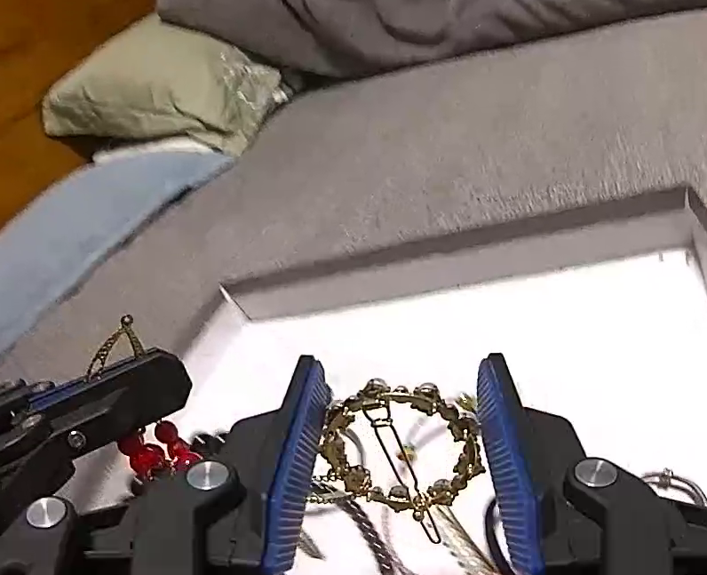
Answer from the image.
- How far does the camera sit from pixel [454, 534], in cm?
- Somewhere near 18.1 cm.
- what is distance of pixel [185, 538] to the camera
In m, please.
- The camera is 0.070 m from pixel [185, 538].
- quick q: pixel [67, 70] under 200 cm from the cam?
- Yep.
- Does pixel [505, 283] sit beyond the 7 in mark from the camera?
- Yep.
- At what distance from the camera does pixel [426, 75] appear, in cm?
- Roughly 76.1 cm.
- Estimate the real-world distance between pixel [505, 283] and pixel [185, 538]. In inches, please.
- ~9.3 in
